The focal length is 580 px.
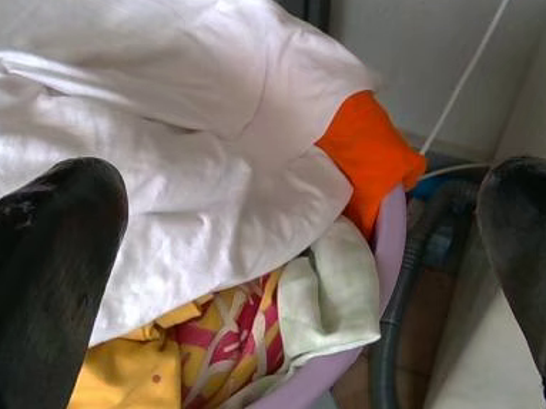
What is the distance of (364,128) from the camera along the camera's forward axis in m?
0.370

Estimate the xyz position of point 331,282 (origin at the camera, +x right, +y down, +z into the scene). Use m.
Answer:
(0.028, 0.038, 0.289)

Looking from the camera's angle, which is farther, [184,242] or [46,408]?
[184,242]

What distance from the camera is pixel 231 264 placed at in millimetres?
277

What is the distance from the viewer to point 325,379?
0.264 meters

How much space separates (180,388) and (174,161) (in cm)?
10.5

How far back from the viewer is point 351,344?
0.856 ft

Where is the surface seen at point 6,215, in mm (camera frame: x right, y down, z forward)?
(-34, 1, 75)

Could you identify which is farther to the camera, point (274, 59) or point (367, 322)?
point (274, 59)

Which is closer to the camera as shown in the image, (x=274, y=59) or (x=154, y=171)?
(x=154, y=171)

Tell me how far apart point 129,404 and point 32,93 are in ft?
0.476

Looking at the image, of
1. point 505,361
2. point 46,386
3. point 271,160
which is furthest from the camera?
point 505,361

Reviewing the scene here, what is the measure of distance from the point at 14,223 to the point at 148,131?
0.204 m

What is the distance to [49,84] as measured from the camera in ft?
0.863

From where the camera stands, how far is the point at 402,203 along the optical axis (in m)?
0.331

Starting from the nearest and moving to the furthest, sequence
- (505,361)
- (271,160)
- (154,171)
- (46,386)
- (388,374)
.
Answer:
1. (46,386)
2. (154,171)
3. (271,160)
4. (505,361)
5. (388,374)

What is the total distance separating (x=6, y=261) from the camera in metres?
0.067

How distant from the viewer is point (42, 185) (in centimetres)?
8.5

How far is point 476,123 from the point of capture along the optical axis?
0.962 m

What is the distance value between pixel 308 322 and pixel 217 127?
128 mm

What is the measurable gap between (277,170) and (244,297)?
0.254 feet

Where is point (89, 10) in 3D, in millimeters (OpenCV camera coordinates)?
(-129, -136, 398)

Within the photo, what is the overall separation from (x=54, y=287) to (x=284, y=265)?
23.4 centimetres
